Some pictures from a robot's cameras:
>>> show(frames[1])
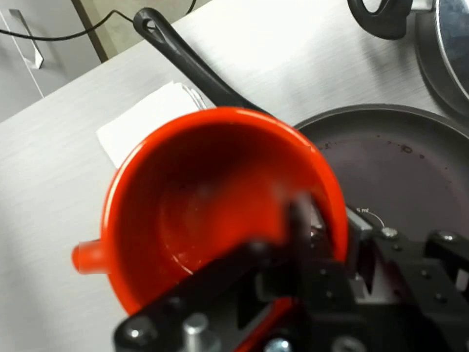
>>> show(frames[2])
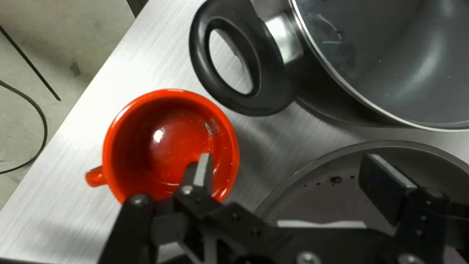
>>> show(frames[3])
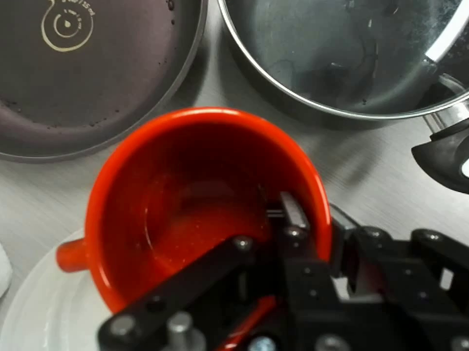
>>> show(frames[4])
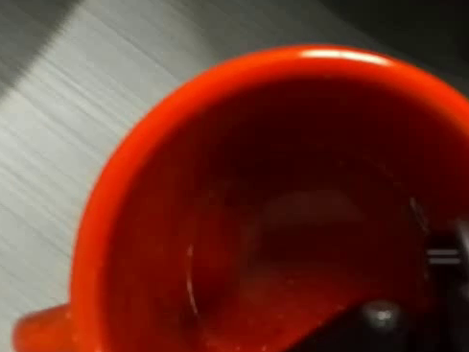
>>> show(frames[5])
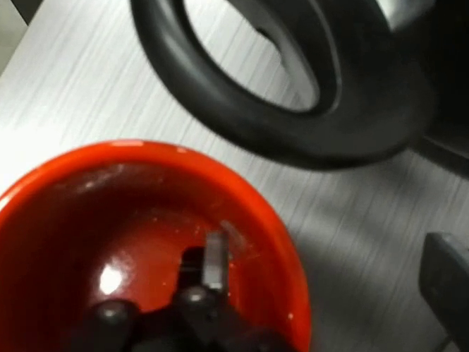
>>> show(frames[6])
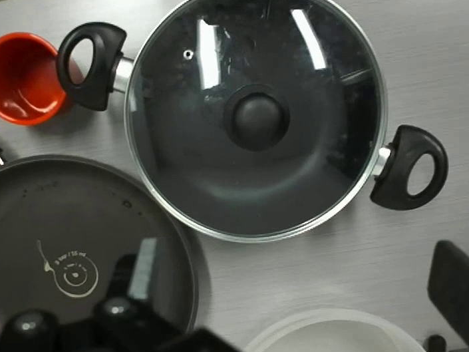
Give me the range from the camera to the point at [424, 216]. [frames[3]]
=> about 0.362 m
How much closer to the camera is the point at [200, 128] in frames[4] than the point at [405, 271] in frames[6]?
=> 0.456 m
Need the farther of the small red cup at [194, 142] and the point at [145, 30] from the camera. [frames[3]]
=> the point at [145, 30]
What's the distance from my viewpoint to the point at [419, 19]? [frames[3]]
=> about 0.368 m
